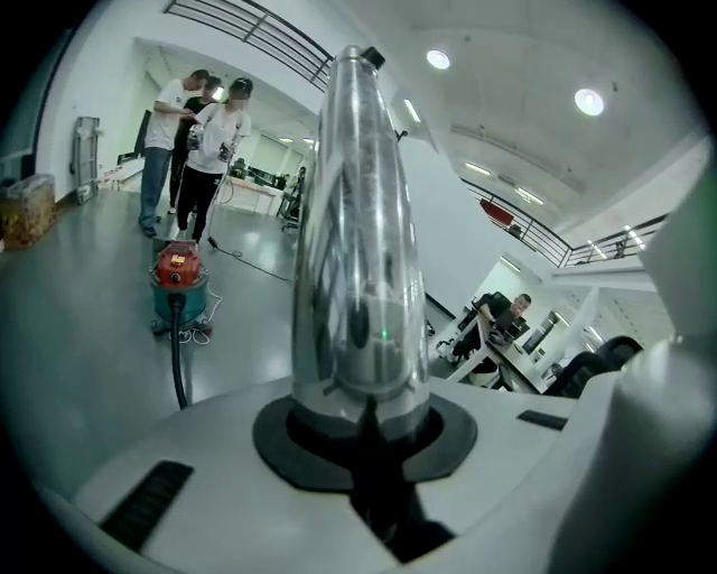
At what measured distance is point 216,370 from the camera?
0.68 m

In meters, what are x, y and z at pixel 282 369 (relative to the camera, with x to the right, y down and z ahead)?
(-0.466, 0.532, 0.921)

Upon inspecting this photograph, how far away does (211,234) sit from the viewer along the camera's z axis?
163.9 centimetres

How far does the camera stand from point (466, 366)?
0.92 m

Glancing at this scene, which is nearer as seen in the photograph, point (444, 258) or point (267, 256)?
point (267, 256)

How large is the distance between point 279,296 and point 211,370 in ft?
2.84

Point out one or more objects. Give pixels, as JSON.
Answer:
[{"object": "wand", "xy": [219, 203]}]

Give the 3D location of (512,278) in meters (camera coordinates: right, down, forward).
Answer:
(5.113, -0.144, 4.475)

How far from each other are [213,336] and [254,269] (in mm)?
917

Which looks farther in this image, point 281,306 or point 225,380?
point 281,306

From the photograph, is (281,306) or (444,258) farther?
(444,258)

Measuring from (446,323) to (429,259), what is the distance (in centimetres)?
161.1

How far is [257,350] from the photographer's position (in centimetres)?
92.9

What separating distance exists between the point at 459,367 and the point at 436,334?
0.65 m

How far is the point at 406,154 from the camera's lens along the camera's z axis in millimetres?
4076

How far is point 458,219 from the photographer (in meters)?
3.58

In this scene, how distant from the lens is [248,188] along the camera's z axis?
276.9 centimetres

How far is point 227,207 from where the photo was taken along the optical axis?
259.1 cm
